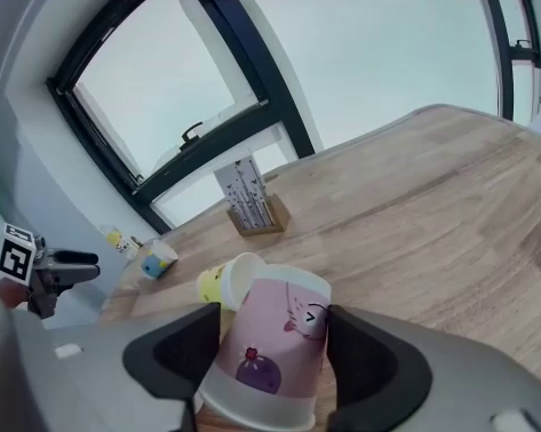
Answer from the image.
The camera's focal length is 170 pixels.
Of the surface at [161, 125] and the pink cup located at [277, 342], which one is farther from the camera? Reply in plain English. Of the pink cup located at [277, 342] and the surface at [161, 125], the one sitting further away is the surface at [161, 125].
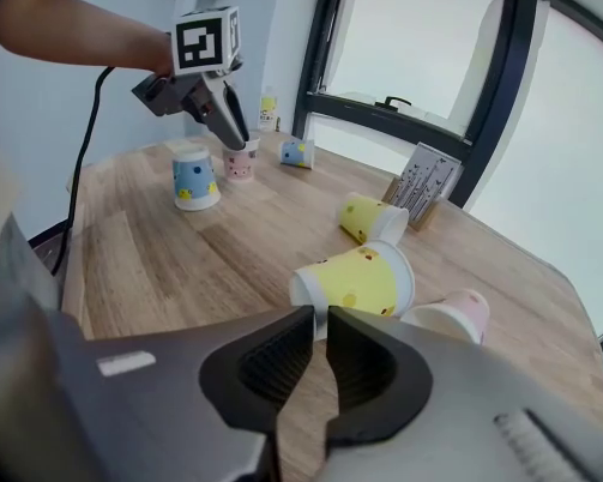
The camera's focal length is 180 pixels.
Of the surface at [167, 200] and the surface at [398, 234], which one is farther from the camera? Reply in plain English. Of the surface at [398, 234] and the surface at [167, 200], the one sitting further away is the surface at [167, 200].
